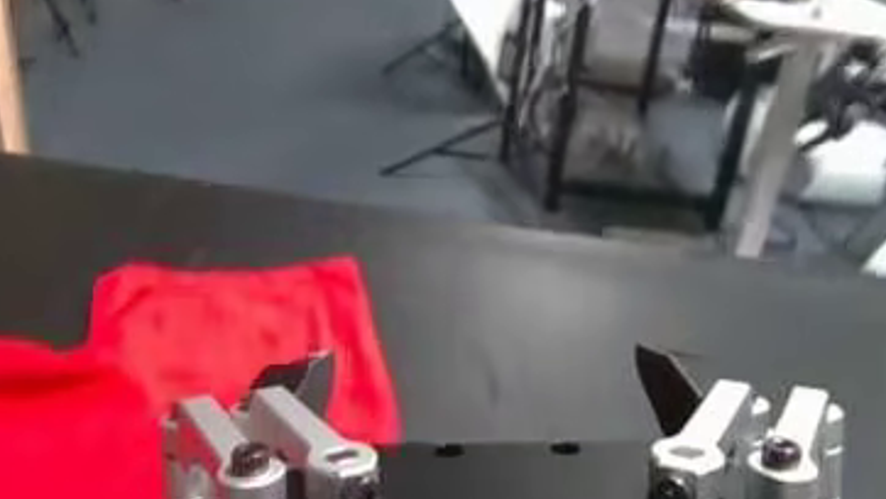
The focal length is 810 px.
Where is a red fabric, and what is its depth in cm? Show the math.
Location: (197, 328)
Edges: (99, 352), (380, 352)
Apparent size = 380 − 99 = 281 px
Real size ≈ 13.2 cm
Distance from the camera = focal length × real size ÷ apparent size = 810 × 13.2 ÷ 281 = 38.0 cm
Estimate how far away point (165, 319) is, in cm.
40.6
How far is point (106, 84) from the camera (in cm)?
297.1
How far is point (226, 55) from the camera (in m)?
3.422
